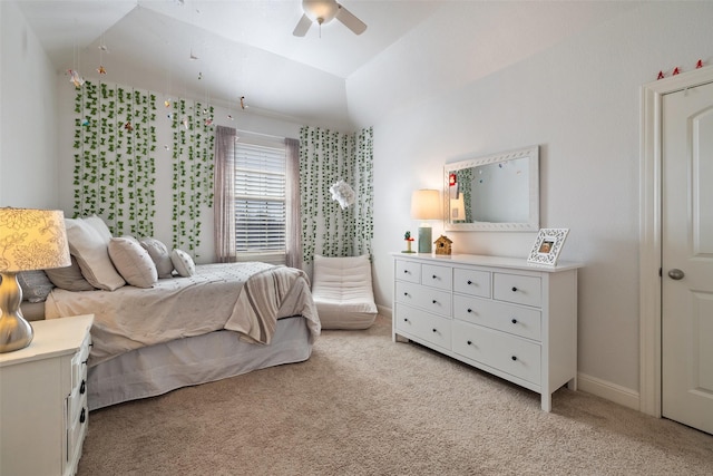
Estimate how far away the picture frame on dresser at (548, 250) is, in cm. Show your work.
Endpoints: (555, 228), (540, 265)
Actual span ≈ 26.7 cm
Apparent span = √((555 − 540)² + (265 − 228)²) = 40 px
Focal length ≈ 330 px
Depth = focal length × actual span / apparent span = 330 × 26.7 / 40 = 220.3 cm
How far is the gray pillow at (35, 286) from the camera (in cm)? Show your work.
Endpoints: (20, 286), (53, 286)
Actual span ≈ 19.2 cm
Apparent span = 53 − 20 = 33 px
Depth = focal length × actual span / apparent span = 330 × 19.2 / 33 = 192.0 cm
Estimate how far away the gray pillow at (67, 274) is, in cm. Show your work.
Endpoints: (71, 256), (93, 290)
Actual span ≈ 25.4 cm
Apparent span = √((93 − 71)² + (290 − 256)²) = 40 px
Depth = focal length × actual span / apparent span = 330 × 25.4 / 40 = 209.6 cm
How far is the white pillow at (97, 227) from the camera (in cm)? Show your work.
Endpoints: (85, 217), (109, 240)
Actual span ≈ 26.9 cm
Apparent span = √((109 − 85)² + (240 − 217)²) = 33 px
Depth = focal length × actual span / apparent span = 330 × 26.9 / 33 = 269.0 cm
